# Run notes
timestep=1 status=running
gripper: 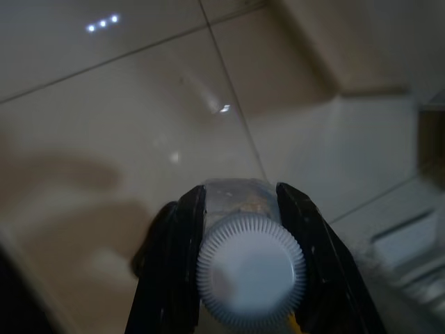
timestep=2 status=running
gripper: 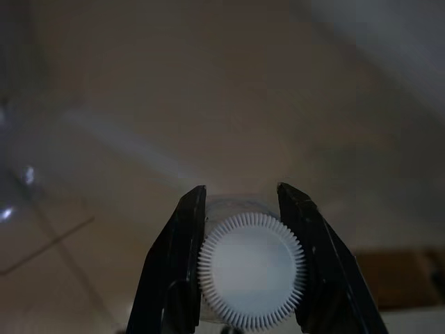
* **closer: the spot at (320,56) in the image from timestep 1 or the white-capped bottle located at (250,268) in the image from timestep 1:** the white-capped bottle located at (250,268) in the image from timestep 1
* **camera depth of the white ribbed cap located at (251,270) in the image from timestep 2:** 0.07 m
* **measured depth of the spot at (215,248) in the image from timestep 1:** 0.07 m
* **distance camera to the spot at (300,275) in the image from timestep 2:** 0.07 m
